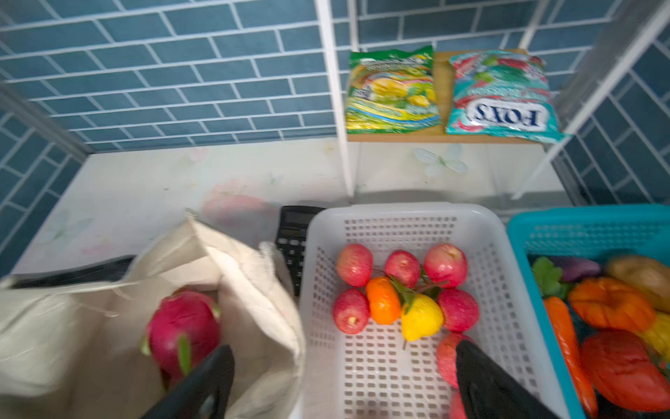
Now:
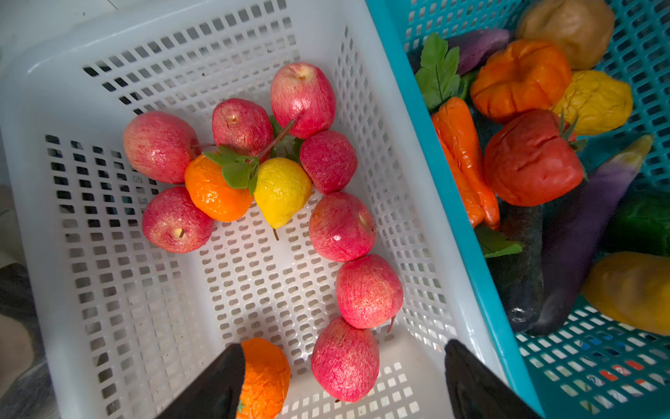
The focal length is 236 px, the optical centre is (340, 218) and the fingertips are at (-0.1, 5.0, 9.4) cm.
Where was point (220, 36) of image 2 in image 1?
[414, 223]
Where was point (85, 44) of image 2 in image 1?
[354, 213]
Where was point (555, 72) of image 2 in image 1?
[641, 312]
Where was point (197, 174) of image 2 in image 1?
[380, 290]
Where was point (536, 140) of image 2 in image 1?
[629, 356]
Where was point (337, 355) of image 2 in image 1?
out of view
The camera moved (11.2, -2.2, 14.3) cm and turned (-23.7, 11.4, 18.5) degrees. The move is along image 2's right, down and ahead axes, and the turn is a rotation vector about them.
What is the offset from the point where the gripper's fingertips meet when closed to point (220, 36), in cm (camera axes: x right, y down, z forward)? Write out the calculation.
Match in image 1: (414, 223)
Lens distortion: small
Corrected for the turn = (414, 223) rotated by (23.7, -11.4, -18.5) degrees = (351, 105)
Shift in x = 351 - 220 = 131 px
Pixels from centre = 351 - 340 = 11 px
Depth = (focal length * move right - pixels from centre * move ahead) / shift = (236 * 11.2 - 11 * 14.3) / 131 = (2643.2 - 157.3) / 131 = 2485.9 / 131 = 19.0 cm
Right of the camera ~ -9.8 cm
Down from the camera ~ -13.9 cm
Offset = (right, down, depth) - fingertips = (-9.8, -13.9, 19.0) - (-0.1, 5.0, 9.4) = (-9.7, -18.9, 9.6) cm
Would the fingertips close on that exact spot? no
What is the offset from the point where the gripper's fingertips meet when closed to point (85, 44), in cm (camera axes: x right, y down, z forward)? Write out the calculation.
Match in image 1: (354, 213)
Lens distortion: small
Corrected for the turn = (354, 213) rotated by (23.7, -11.4, -18.5) degrees = (286, 113)
Shift in x = 286 - 85 = 201 px
Pixels from centre = 286 - 340 = -54 px
Depth = (focal length * move right - pixels from centre * move ahead) / shift = (236 * 11.2 - (-54) * 14.3) / 201 = (2643.2 - (-772.2)) / 201 = 3415.4 / 201 = 17.0 cm
Right of the camera ~ -18.4 cm
Down from the camera ~ -11.8 cm
Offset = (right, down, depth) - fingertips = (-18.4, -11.8, 17.0) - (-0.1, 5.0, 9.4) = (-18.3, -16.8, 7.6) cm
Would the fingertips close on that exact spot? no
